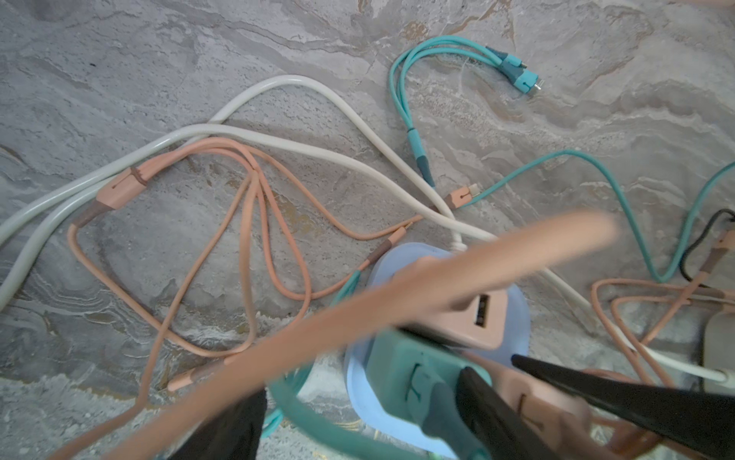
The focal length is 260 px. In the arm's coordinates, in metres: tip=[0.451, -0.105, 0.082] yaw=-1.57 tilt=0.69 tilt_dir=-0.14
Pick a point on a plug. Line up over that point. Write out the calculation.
Plug: pixel (526, 82)
Where the gripper would land: (349, 358)
Gap right in the picture: about 0.146 m
Gap up in the picture: about 0.188 m
Picture right, in the arm's axes = (cos(yaw), sin(yaw)) = (cos(-1.57), sin(-1.57)) = (0.001, -1.000)
Picture up, in the arm's axes = (-sin(yaw), cos(yaw)) = (1.000, 0.001)
Move = gap right * picture right + gap up * picture up = 0.146 * (0.001, -1.000) + 0.188 * (1.000, 0.001) = (0.188, -0.146) m
Goal = tip + move = (0.451, -0.105) + (0.188, -0.146) = (0.639, -0.251) m
Length of the move = sqrt(0.188^2 + (-0.146)^2) = 0.238 m
Lined up before moving (within 0.02 m)? 0.238 >= 0.02, so no
